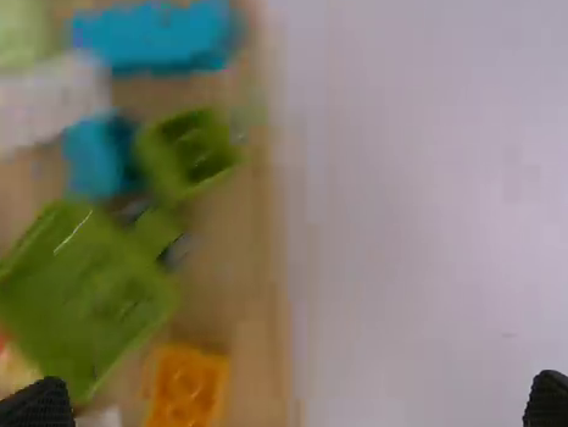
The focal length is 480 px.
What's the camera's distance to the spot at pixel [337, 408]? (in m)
Maybe 0.227 m.

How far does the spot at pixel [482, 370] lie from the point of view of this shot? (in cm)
Depth: 21.2 cm.

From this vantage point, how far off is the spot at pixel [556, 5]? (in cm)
The spot at pixel [556, 5] sits about 18.8 cm away.

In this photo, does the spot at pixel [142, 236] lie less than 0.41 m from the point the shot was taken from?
Yes.

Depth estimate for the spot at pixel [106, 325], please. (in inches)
I'd estimate 7.7 in.

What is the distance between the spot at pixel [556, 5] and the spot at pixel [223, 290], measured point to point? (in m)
About 0.188 m.

